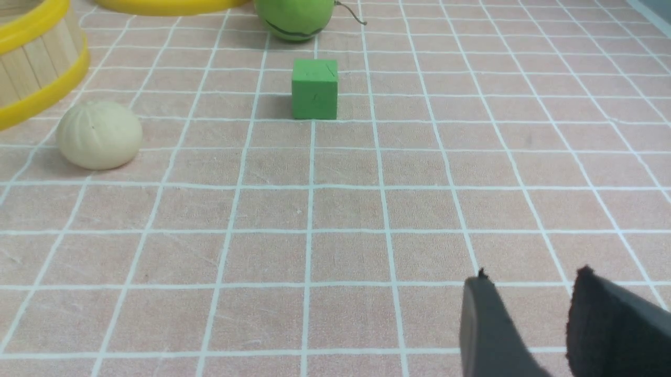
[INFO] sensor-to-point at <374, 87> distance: 16.1 inches
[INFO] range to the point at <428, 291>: 10.2 inches
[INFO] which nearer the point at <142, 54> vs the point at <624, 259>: the point at <624, 259>
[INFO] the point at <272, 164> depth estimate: 13.1 inches
